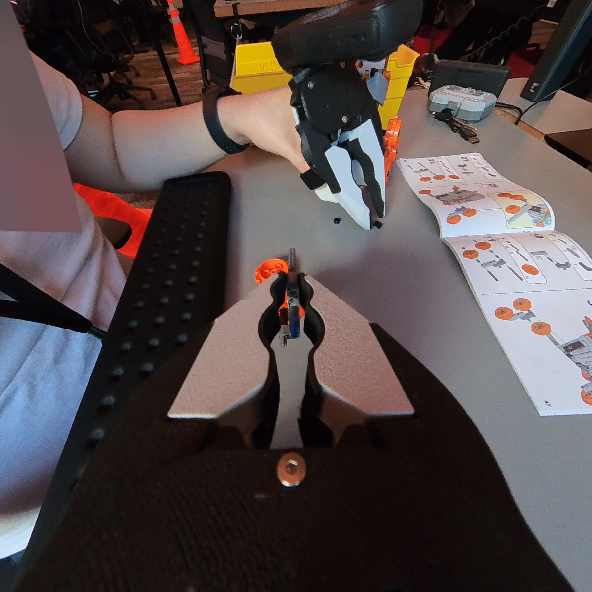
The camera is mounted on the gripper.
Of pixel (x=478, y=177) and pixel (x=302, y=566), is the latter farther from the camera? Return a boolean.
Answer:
False
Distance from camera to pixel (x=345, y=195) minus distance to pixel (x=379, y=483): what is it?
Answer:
by 0.213 meters
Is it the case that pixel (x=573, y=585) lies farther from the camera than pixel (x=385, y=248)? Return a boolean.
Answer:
False
